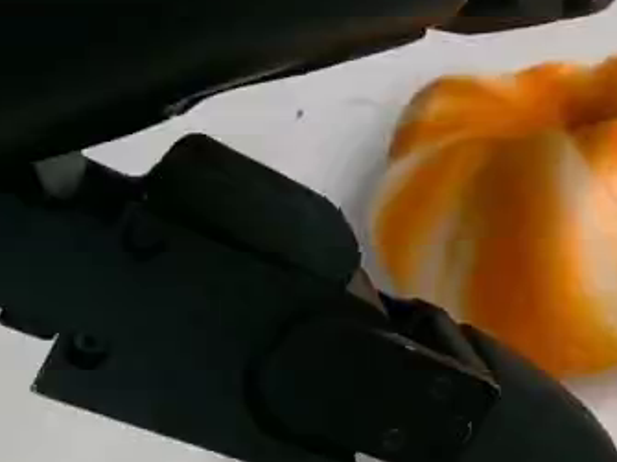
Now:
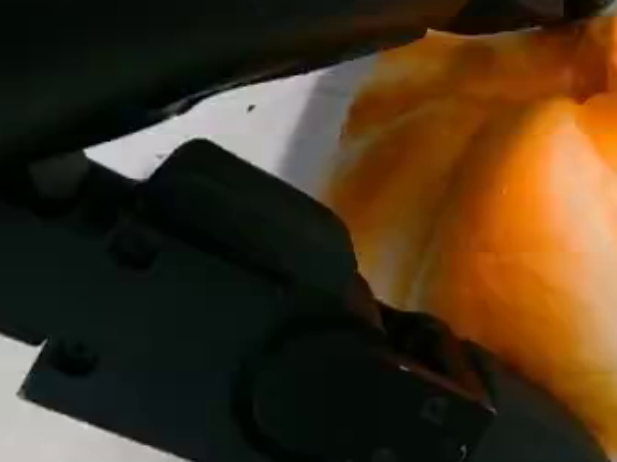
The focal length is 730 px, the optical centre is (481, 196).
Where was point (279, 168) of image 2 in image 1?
[338, 164]
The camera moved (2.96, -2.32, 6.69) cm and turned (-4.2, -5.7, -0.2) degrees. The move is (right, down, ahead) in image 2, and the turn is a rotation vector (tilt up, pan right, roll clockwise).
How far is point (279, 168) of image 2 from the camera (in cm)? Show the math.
In image 1: (338, 164)
Lens distortion: small
With the camera's turn undone = (338, 164) rotated by (4.2, 5.7, 0.2) degrees = (412, 111)
Shift in x = 412 − 279 = 133 px
Pixels from centre = 412 − 481 = -69 px
Depth = (focal length × move right − pixels from centre × move ahead) ÷ shift = (730 × 2.96 − (-69) × 6.69) ÷ 133 = (2160.8 − (-461.61)) ÷ 133 = 2622.41 ÷ 133 = 19.7 cm
